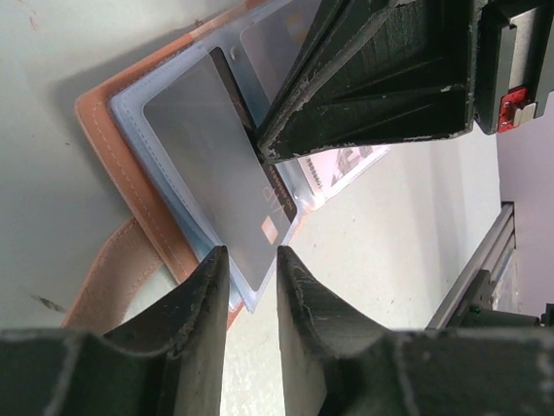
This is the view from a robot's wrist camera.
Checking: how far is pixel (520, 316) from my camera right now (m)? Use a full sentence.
Seen from the camera, pixel (520, 316) lies at a depth of 0.424 m.
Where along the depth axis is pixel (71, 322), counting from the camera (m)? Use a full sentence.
The depth of pixel (71, 322) is 0.123 m.
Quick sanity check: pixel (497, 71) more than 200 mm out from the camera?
nope
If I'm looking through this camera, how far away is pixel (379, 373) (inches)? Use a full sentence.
Along the camera's viewing axis, pixel (379, 373) is 1.5 in out.
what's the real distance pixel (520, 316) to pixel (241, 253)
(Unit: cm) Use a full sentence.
Pixel (241, 253) lies at a distance from pixel (520, 316) of about 37.3 cm.
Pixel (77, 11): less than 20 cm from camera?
yep
